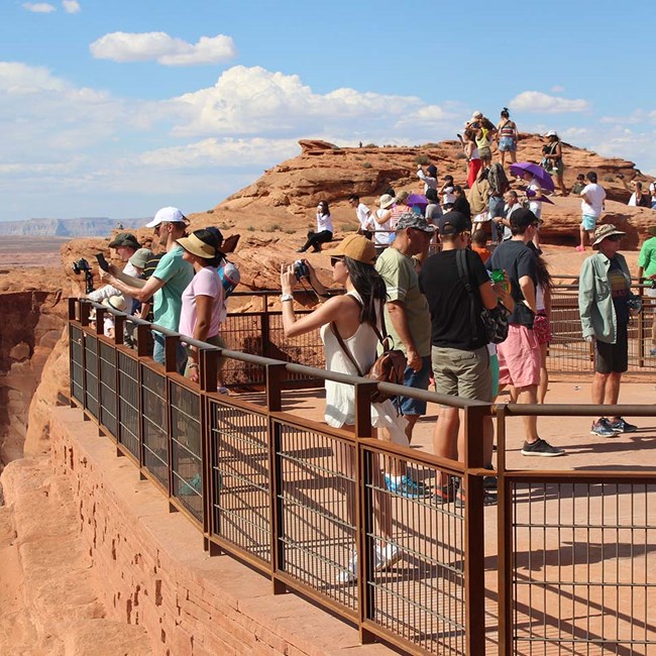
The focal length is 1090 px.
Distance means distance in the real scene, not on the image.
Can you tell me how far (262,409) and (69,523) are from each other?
18.7ft

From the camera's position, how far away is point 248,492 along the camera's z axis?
6090 mm

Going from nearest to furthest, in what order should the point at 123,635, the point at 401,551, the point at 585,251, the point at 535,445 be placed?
the point at 401,551 → the point at 123,635 → the point at 535,445 → the point at 585,251

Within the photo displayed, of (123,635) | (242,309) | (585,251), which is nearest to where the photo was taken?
(123,635)

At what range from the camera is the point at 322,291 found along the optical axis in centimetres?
667

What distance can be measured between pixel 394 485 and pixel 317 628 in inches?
34.2

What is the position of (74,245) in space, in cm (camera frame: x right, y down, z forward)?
(-714, -231, 3069)

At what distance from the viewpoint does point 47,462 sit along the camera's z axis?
13.3 m

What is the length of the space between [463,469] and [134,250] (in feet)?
24.3

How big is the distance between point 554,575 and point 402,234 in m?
2.85

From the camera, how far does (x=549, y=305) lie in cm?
945

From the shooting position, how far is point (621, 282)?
9.81m

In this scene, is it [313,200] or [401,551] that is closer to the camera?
[401,551]

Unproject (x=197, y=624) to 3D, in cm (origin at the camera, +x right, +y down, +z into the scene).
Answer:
(-73, 166, 613)

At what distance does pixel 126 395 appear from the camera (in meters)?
9.24

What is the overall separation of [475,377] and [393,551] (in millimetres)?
2630

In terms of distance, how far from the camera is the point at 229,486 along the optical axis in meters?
6.39

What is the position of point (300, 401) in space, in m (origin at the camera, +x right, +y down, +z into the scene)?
(-0.32, 0.85, 12.62)

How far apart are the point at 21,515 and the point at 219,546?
508 cm

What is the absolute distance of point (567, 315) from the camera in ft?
50.5

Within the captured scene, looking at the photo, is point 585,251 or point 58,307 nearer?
point 585,251

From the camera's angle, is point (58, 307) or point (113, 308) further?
point (58, 307)

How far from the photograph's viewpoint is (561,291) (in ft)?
63.7
